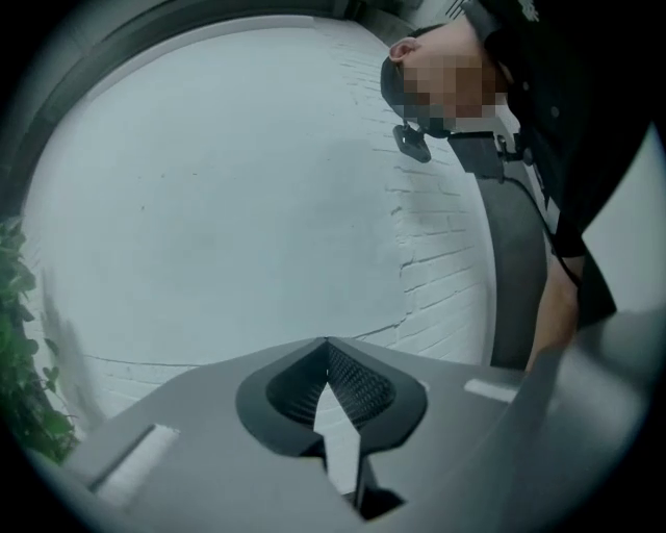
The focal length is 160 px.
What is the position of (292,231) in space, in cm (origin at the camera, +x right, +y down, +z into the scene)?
(-7.8, -6.5, 30.0)

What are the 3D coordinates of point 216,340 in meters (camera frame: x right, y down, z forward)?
(-0.229, 0.152, 0.251)

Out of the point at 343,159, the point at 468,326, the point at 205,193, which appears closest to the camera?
the point at 205,193

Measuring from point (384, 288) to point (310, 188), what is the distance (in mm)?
272

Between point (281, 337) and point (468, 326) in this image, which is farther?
point (468, 326)

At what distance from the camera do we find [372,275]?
33.5 cm

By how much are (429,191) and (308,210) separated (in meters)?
0.360

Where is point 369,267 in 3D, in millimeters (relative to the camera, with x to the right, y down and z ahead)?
(80, 6, 335)

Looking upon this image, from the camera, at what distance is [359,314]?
32.3 cm

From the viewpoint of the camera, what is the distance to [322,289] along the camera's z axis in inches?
12.10

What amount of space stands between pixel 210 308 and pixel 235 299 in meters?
0.057

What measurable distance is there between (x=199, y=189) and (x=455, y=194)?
0.724m

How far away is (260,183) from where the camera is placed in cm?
28.8

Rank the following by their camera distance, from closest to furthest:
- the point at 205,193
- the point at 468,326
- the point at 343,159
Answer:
the point at 205,193, the point at 343,159, the point at 468,326

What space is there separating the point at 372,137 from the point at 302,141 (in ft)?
0.638

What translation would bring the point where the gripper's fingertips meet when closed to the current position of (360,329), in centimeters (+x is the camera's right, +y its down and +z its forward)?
(5.2, 8.7, 21.1)

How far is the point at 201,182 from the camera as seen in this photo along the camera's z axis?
10.06 inches

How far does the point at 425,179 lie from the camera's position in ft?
1.294

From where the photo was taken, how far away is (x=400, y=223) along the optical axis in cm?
36.1

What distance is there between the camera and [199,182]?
0.835 ft

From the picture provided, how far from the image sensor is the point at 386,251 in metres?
0.347

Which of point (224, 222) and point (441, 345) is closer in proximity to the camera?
point (224, 222)

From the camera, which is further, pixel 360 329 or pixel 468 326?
pixel 468 326

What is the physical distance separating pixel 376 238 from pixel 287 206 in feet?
0.661

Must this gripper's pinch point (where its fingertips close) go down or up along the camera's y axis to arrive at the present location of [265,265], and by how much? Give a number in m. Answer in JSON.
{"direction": "up", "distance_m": 0.050}

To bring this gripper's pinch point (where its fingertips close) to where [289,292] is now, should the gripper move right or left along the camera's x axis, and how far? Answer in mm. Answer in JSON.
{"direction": "left", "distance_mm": 90}

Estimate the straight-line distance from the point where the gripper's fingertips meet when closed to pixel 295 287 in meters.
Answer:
0.202
